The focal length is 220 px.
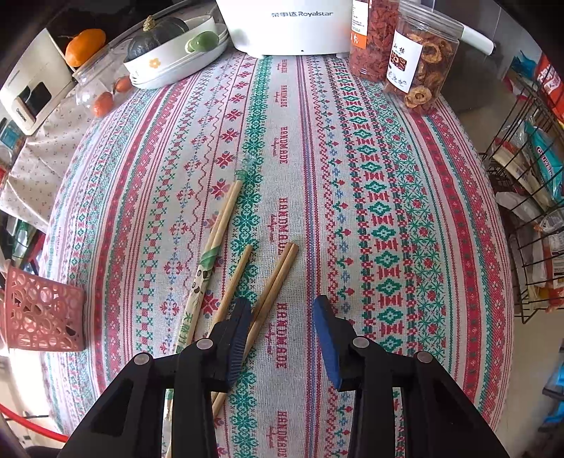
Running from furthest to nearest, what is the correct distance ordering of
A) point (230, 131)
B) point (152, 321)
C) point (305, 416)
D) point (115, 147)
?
point (115, 147) > point (230, 131) > point (152, 321) > point (305, 416)

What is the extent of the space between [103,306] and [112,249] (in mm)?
54

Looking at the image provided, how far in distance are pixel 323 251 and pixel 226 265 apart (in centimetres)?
6.3

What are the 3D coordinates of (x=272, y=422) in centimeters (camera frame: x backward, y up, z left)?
(-10.4, -11.1, 0.7)

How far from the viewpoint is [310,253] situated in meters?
0.133

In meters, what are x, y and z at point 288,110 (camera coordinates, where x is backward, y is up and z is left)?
(-0.172, 0.126, -0.005)

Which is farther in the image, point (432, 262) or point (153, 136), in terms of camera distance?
point (153, 136)

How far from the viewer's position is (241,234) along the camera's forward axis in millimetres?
143

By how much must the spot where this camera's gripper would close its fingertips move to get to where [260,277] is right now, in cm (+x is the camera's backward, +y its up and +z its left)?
(-0.4, 1.8, 1.5)

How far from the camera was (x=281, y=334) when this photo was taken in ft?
0.400

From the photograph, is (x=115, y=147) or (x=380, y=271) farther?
(x=115, y=147)

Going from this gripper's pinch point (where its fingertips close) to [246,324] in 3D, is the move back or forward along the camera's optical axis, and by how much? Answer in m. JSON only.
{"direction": "back", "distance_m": 0.029}

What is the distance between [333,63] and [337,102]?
90 millimetres

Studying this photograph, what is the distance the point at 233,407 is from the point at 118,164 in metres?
0.265

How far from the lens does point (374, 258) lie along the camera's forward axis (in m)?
0.128

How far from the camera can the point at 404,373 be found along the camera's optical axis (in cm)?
6.2

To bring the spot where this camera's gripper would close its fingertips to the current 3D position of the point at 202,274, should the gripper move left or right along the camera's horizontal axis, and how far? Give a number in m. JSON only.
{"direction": "left", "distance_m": 0.053}

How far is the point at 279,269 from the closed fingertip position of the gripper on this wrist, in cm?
2.4

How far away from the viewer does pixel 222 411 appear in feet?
0.361

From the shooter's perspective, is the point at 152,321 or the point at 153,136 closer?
the point at 152,321

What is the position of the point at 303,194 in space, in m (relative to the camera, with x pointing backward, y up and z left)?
(-0.146, 0.037, -0.014)

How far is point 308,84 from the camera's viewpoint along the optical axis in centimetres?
18.0

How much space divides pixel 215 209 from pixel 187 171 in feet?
0.172

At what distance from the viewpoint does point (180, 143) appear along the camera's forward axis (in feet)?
0.579

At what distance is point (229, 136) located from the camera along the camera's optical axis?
171 millimetres

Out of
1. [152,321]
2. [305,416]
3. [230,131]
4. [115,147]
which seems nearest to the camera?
[305,416]

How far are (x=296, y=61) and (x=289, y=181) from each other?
0.635 feet
